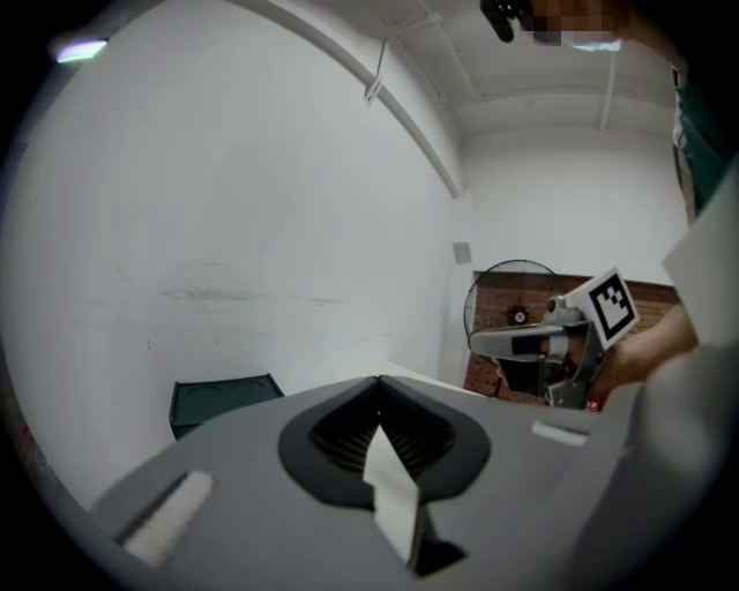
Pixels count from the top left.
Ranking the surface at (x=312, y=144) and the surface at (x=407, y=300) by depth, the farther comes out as the surface at (x=407, y=300).
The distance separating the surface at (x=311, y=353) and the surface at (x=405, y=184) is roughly 92.0 cm.
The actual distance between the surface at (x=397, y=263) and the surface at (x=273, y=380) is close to 68.2 cm.
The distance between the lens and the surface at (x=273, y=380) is 38.0 cm.
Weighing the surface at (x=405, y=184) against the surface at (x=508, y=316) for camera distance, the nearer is the surface at (x=405, y=184).
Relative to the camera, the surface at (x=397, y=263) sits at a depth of 81.9 cm.
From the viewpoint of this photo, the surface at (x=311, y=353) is 51.1 cm away.
